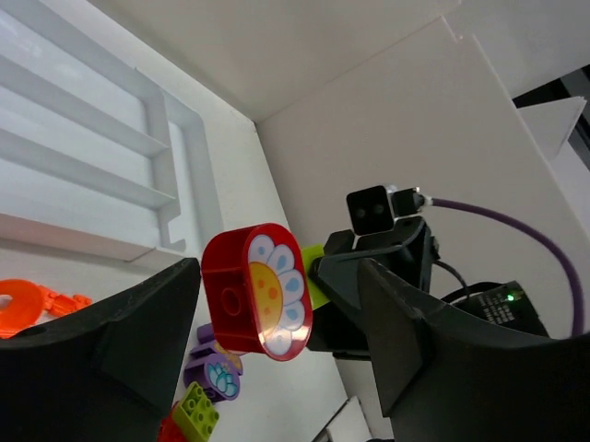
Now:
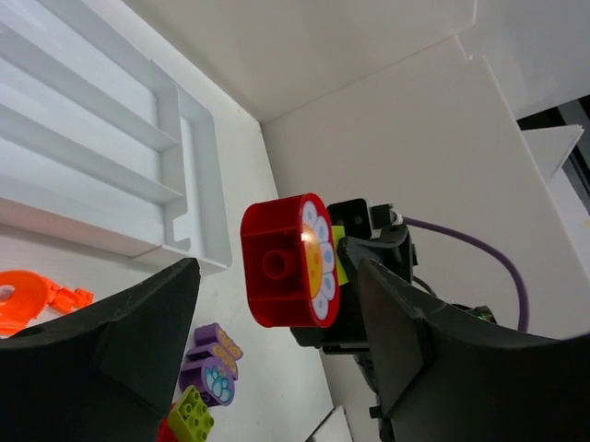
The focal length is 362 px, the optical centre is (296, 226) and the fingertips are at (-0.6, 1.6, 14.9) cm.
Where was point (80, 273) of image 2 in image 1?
[77, 279]
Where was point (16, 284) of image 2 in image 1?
[13, 293]
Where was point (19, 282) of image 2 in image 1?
[16, 291]
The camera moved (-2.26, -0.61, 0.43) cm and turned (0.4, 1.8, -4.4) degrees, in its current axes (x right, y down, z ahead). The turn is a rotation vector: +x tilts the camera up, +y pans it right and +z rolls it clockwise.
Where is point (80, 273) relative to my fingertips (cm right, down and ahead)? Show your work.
Same point in image 1: (77, 279)
Lens distortion: small
Without the rotation = (77, 279) rotated by (-0.4, -1.8, 4.4) degrees = (57, 265)
Shift in x = 57 - 80 = -23 px
Pixels from centre = 57 - 296 = -239 px
Depth = (focal length * move right - pixels from centre * move ahead) / shift = (362 * (-2.26) - (-239) * 0.43) / (-23) = (-818.12 - (-102.77)) / (-23) = -715.35 / (-23) = 31.1 cm
Right of the camera ≈ -18.8 cm
Down from the camera ≈ 4.1 cm
Offset = (right, down, depth) - fingertips = (-18.8, 4.1, 31.1) - (-0.6, 1.6, 14.9) = (-18.2, 2.5, 16.2) cm
If I closed now, would that point be between the fingertips? no
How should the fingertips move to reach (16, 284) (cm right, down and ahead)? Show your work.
Same point in image 1: (13, 293)
Lens distortion: small
Without the rotation = (13, 293) rotated by (-0.4, -1.8, 4.4) degrees = (-11, 274)
Shift in x = -11 - 16 = -27 px
Pixels from centre = -11 - 296 = -307 px
Depth = (focal length * move right - pixels from centre * move ahead) / shift = (362 * (-2.26) - (-307) * 0.43) / (-27) = (-818.12 - (-132.01)) / (-27) = -686.11 / (-27) = 25.4 cm
Right of the camera ≈ -20.0 cm
Down from the camera ≈ 4.1 cm
Offset = (right, down, depth) - fingertips = (-20.0, 4.1, 25.4) - (-0.6, 1.6, 14.9) = (-19.4, 2.5, 10.5) cm
If I closed now, would that point be between the fingertips? no
